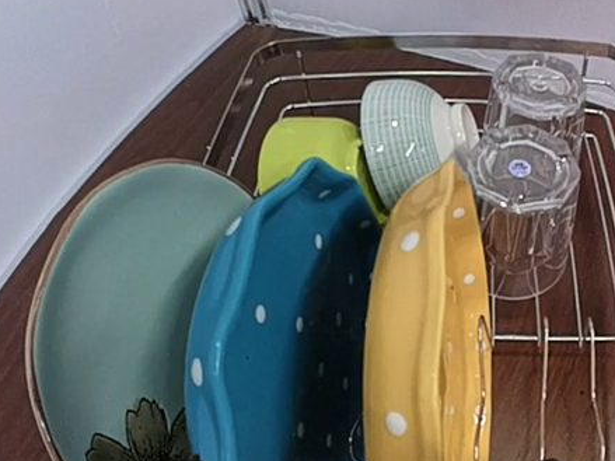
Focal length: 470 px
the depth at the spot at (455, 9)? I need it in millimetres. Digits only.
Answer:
492
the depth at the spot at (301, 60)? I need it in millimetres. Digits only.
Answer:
535
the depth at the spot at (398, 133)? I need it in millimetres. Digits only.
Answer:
289
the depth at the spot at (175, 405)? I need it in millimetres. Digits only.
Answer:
222
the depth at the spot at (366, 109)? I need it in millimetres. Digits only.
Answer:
299
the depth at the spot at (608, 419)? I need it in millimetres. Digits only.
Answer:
251
